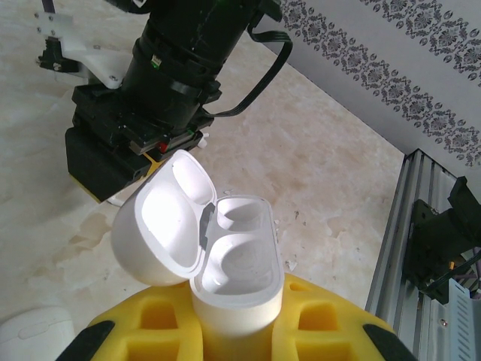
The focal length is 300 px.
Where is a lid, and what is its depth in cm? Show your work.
Position in the image: (159, 227)
Edge pixels: (136, 191), (204, 257)
Span in the image = √((204 - 136)² + (257 - 191)²) = 95 px
Real span ≈ 2.2 cm
Depth = focal length · real span / span in the image = 300 · 2.2 / 95 = 6.9 cm
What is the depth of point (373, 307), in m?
0.358
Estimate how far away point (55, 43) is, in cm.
21.8
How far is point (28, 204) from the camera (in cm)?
26.4
